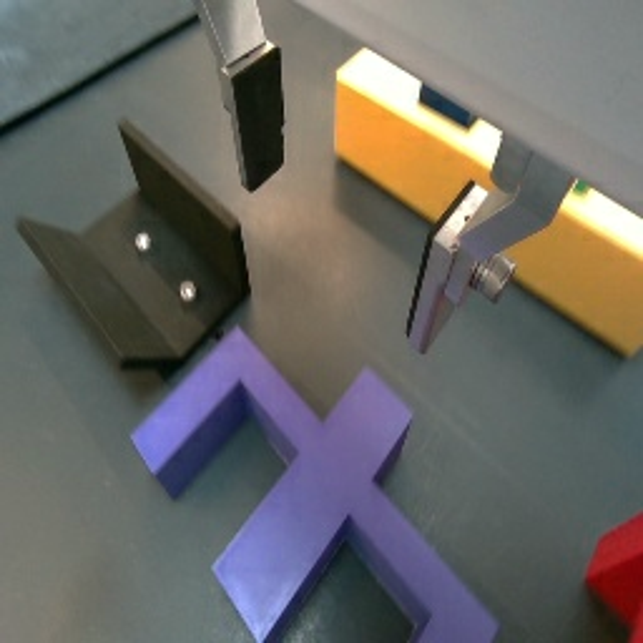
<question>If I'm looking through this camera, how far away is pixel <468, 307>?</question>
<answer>10.1 inches</answer>
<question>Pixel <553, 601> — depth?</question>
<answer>7.0 inches</answer>
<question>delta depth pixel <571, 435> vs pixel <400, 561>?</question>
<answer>2.2 inches</answer>
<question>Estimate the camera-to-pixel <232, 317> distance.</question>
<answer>10.0 inches</answer>
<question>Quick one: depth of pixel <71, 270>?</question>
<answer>9.2 inches</answer>
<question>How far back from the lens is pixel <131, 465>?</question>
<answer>8.3 inches</answer>
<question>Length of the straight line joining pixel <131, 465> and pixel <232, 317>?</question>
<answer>3.4 inches</answer>
